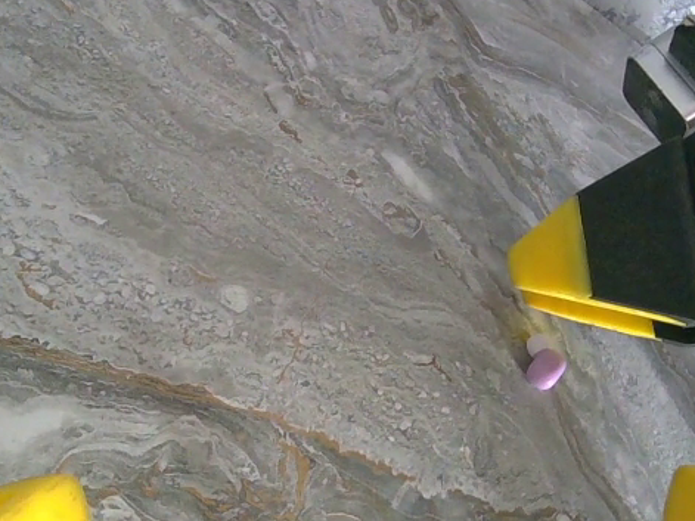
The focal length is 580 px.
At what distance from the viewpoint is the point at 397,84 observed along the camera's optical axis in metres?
0.304

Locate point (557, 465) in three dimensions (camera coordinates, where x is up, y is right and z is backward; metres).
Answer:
(-0.095, 0.097, -0.261)

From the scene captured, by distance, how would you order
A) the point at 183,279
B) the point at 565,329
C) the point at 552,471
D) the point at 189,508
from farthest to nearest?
the point at 565,329 → the point at 552,471 → the point at 183,279 → the point at 189,508

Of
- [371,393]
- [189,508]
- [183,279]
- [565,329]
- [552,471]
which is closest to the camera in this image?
[189,508]

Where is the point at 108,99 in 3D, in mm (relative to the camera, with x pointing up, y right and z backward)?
(57, -85, -211)

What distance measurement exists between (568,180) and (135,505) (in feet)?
0.997

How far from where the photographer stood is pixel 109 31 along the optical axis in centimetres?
22.2

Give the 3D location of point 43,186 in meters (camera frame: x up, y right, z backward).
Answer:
(0.023, -0.097, -0.187)

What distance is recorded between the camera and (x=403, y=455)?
22.0cm

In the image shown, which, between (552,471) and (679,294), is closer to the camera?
(679,294)

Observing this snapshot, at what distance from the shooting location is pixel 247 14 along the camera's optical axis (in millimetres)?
264

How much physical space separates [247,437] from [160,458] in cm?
2.9

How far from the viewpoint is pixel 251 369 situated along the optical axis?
0.200m

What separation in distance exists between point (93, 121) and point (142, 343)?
8.0 centimetres

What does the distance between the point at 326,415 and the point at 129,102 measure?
0.135m

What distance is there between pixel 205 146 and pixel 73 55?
2.14 inches

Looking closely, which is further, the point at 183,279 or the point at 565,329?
the point at 565,329

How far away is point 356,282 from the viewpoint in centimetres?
23.9

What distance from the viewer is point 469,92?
13.29 inches

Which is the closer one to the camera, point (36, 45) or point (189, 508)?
point (189, 508)

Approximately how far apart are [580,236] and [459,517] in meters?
0.118

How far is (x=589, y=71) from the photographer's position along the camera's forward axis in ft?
1.424

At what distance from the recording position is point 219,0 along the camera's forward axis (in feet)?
0.847
